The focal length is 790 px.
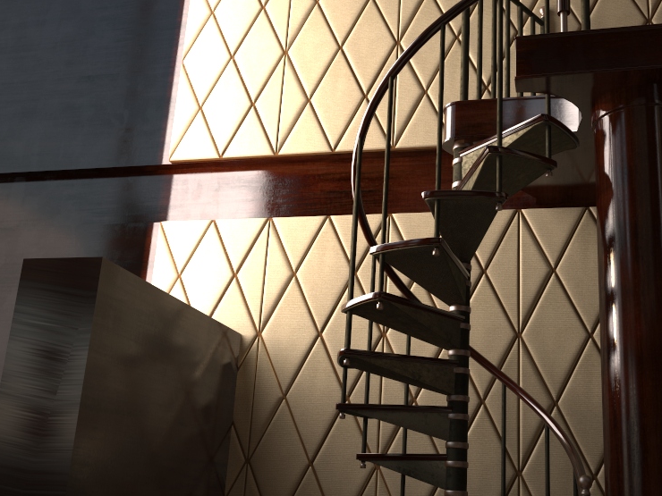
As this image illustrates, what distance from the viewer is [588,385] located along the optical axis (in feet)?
10.7

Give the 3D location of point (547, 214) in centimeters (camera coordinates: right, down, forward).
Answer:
(98, -15, 355)

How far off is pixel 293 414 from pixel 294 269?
0.69 meters

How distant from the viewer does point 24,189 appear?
4.53 meters

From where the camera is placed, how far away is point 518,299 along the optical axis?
3.48 metres

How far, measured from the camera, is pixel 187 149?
420cm

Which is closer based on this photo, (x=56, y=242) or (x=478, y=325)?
(x=478, y=325)

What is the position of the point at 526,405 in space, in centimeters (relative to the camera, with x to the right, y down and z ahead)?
(83, 67, 332)

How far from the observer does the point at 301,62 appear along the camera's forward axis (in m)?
4.18

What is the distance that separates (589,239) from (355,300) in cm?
129

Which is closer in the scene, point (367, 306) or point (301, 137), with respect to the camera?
point (367, 306)

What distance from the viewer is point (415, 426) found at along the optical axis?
9.34 ft

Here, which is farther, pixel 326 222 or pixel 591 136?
pixel 326 222

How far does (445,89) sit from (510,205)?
67 centimetres

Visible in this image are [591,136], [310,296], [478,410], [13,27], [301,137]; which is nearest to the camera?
[591,136]

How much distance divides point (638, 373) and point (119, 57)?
11.1 ft

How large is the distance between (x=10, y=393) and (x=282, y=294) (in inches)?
57.6

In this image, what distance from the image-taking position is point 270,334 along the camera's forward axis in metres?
3.74

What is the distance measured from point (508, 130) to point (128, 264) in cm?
214

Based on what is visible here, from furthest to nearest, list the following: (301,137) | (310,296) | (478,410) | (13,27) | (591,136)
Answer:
(13,27) → (301,137) → (310,296) → (478,410) → (591,136)

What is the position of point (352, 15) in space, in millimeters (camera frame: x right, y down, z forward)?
(111, -1214, 4181)

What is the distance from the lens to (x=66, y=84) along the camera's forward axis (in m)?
4.61

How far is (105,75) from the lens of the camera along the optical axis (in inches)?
179
